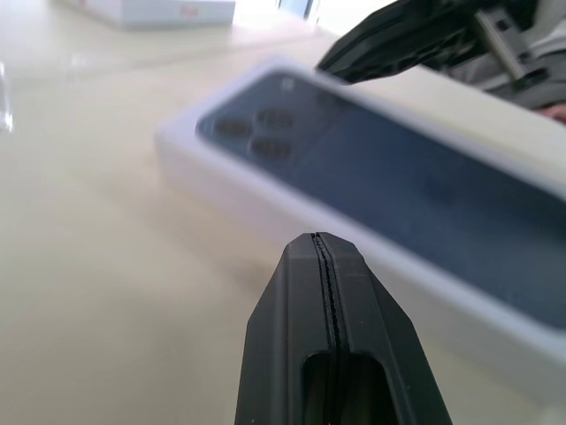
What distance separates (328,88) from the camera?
16.7cm

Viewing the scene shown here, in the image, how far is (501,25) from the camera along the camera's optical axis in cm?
17.0

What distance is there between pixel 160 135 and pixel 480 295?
0.379ft

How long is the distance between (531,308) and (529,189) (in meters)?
0.065

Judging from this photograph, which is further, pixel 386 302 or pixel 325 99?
pixel 325 99

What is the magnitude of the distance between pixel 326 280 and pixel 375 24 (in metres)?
0.162

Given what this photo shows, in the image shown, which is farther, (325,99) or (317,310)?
(325,99)

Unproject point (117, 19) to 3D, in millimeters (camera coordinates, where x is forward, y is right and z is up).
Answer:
(287, -140, 164)

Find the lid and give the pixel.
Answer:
(371,194)

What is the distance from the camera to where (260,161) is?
12.3 centimetres

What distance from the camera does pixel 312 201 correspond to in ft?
0.372

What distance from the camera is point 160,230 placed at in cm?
12.7

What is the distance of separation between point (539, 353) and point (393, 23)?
16.1 centimetres

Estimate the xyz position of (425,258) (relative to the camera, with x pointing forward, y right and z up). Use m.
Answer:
(0.105, 0.043, -0.014)

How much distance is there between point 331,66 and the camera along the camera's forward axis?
0.191 meters

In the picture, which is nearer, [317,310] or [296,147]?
[317,310]

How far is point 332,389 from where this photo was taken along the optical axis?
59 millimetres

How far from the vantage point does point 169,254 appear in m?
0.120
